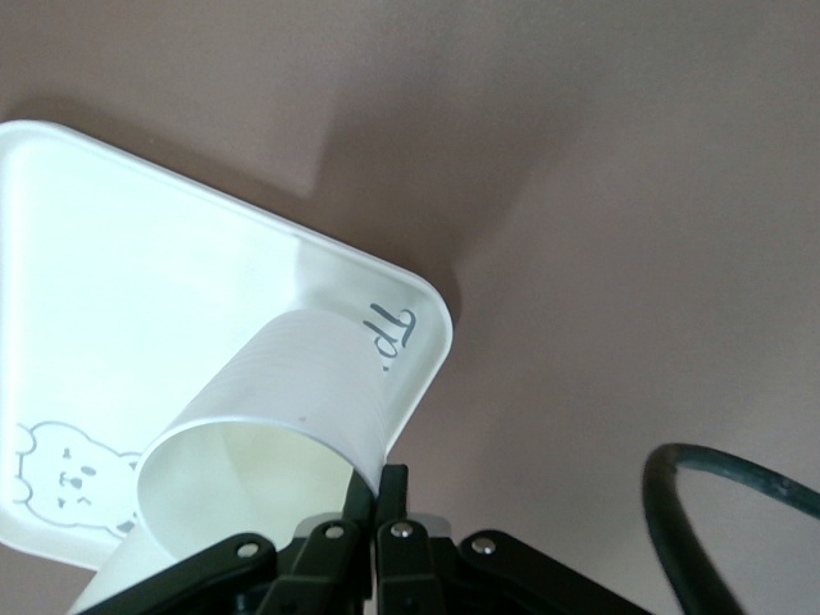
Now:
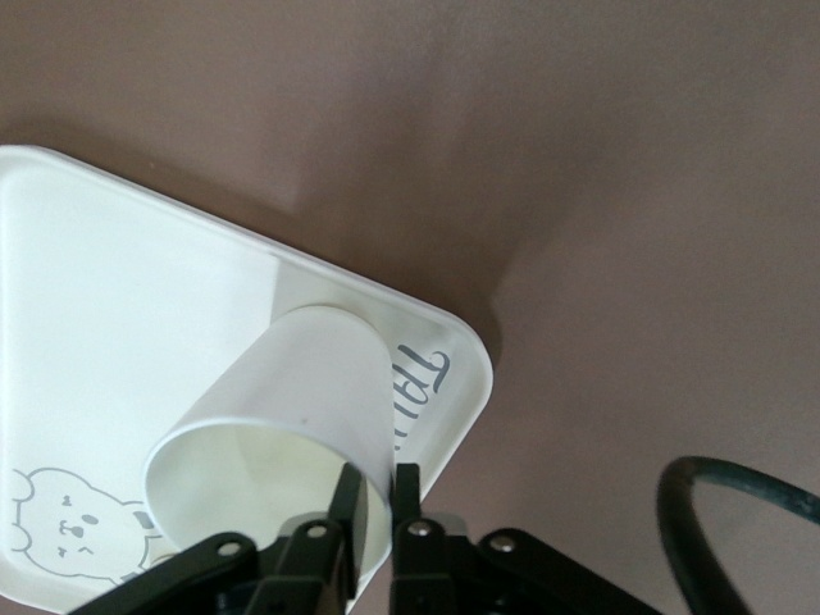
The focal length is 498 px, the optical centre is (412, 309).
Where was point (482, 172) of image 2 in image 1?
[443, 151]
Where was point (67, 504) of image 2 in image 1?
[67, 456]
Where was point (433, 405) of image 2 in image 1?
[401, 360]
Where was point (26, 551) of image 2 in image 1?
[27, 502]
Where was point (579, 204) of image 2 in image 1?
[527, 180]
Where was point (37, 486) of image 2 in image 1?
[39, 439]
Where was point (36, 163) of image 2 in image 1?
[46, 136]
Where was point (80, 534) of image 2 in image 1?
[78, 486]
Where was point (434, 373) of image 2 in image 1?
[403, 329]
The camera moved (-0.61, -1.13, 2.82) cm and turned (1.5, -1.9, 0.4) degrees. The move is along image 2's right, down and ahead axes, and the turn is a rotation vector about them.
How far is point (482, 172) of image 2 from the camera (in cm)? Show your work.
In image 1: (443, 151)
Lens distortion: small
Without the rotation = (443, 151) rotated by (-1.5, 1.9, -0.4) degrees = (458, 165)
Disparity in x = 458 - 482 = -24 px
Pixels from centre = 458 - 412 = 46 px
Depth = (focal length * move right - pixels from centre * move ahead) / disparity = (498 * (-0.61) - 46 * 2.82) / (-24) = (-303.78 - 129.72) / (-24) = -433.5 / (-24) = 18.1 cm
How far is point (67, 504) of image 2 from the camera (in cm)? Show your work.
In image 1: (67, 456)
Lens distortion: small
Without the rotation = (67, 456) rotated by (-1.5, 1.9, -0.4) degrees = (89, 469)
Disparity in y = 469 - 504 = -35 px
Pixels from centre = 469 - 309 = 160 px
Depth = (focal length * move down - pixels from centre * move ahead) / disparity = (498 * (-1.13) - 160 * 2.82) / (-35) = (-562.74 - 451.2) / (-35) = -1013.94 / (-35) = 29.0 cm
